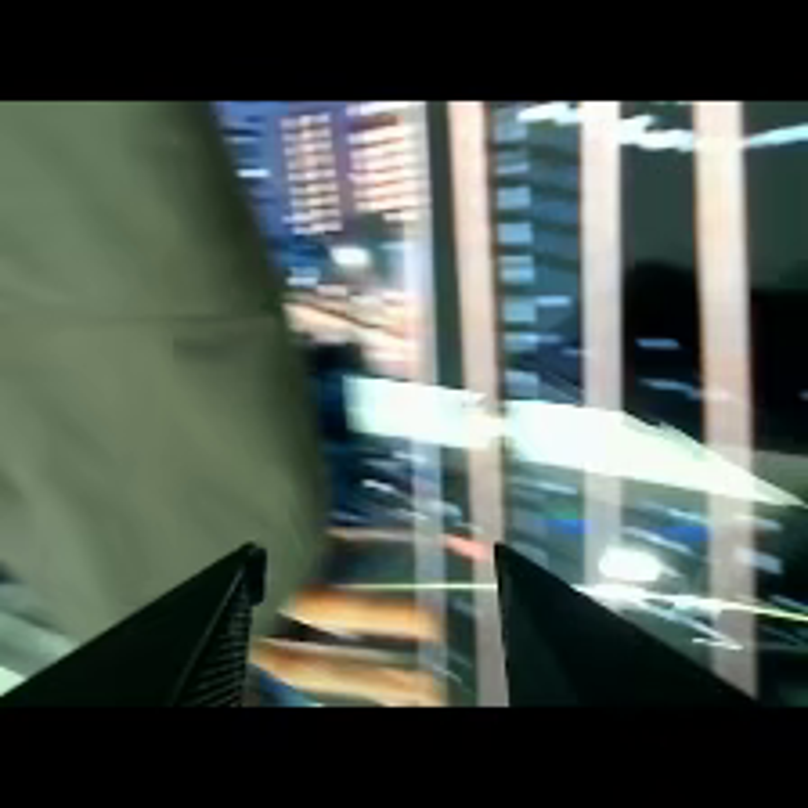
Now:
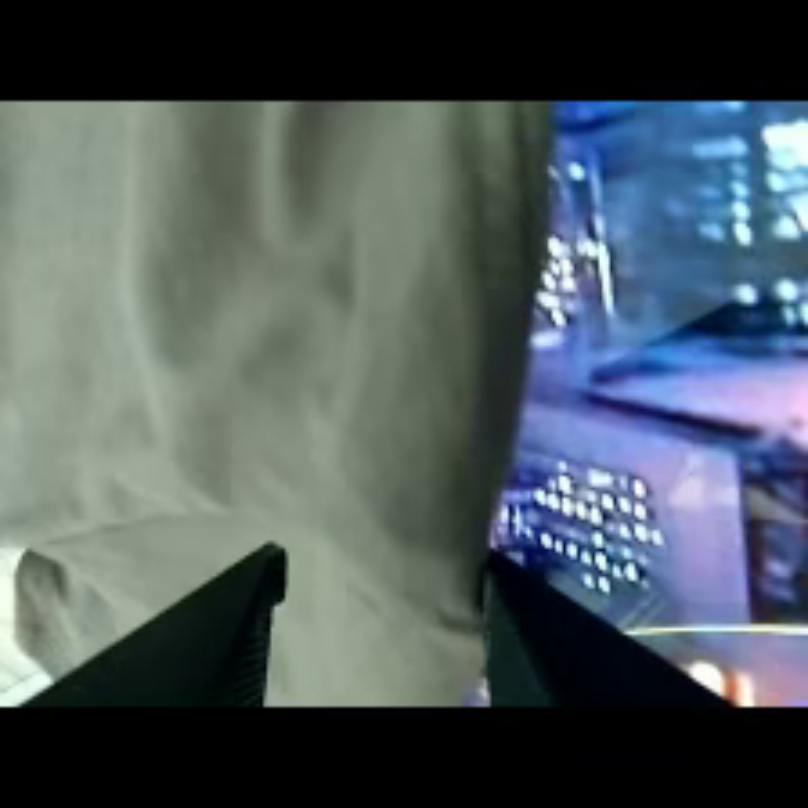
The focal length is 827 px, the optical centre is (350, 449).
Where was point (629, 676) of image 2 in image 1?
on the gripper
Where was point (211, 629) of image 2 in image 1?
on the gripper
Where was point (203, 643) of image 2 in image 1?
on the gripper
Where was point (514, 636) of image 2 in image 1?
on the gripper
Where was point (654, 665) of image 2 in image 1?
on the gripper
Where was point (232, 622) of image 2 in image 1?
on the gripper
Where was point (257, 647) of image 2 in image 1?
on the gripper
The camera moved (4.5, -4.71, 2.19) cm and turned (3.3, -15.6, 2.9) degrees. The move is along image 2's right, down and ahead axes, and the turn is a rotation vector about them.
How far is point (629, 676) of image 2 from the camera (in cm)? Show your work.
Match in image 1: it moves with the camera, so can't triangulate
Depth by eye ≈ 12.4 cm
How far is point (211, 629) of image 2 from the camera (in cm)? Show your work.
Match in image 1: it moves with the camera, so can't triangulate
Depth by eye ≈ 15.8 cm
